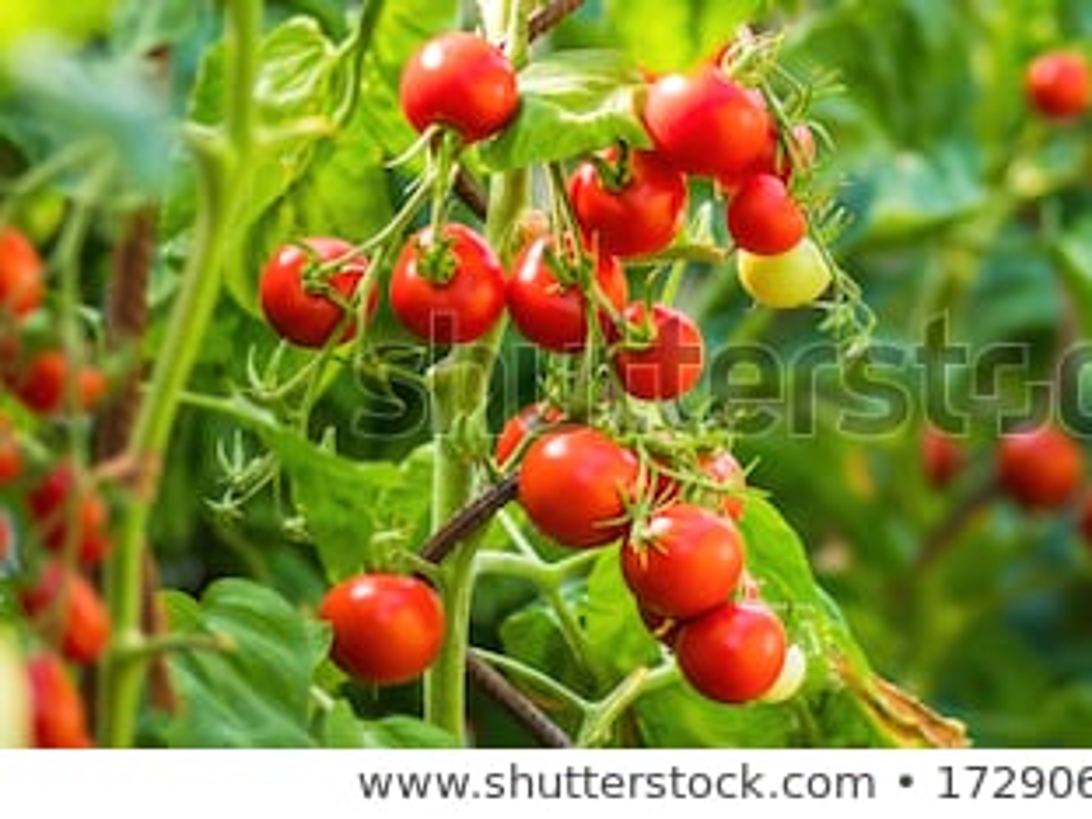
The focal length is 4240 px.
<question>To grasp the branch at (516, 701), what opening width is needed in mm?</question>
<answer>about 6mm</answer>
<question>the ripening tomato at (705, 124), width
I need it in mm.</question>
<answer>about 33mm</answer>
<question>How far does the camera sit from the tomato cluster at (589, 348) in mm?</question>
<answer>about 1050mm</answer>
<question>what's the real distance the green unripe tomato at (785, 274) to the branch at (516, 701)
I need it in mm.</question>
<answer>about 139mm</answer>
